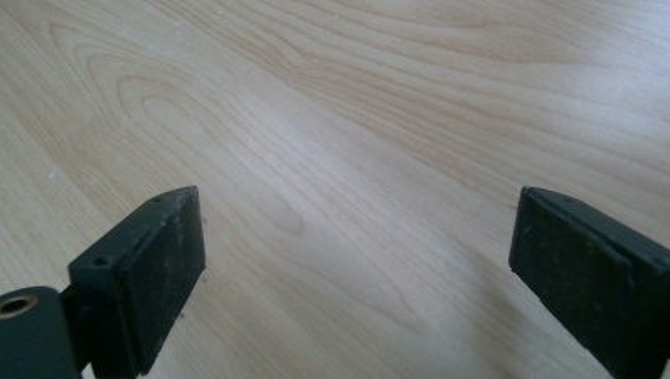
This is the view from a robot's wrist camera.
Quick one: depth of the spot at pixel (x=389, y=309), in inches? Number only. 4.4
Quick one: depth of the spot at pixel (x=86, y=192), in inches? Number only. 5.7
Quick one: depth of the spot at pixel (x=645, y=314), in inches? Number only. 2.4
Quick one: depth of the spot at pixel (x=71, y=228), in inches? Number only. 5.4
Quick one: depth of the spot at pixel (x=37, y=103), in inches? Number only. 6.9
Quick one: depth of the spot at pixel (x=329, y=209), in inches? Number only. 5.1
how far away is the spot at pixel (x=246, y=332) from the camera in this shot
(in inches) Number only. 4.4
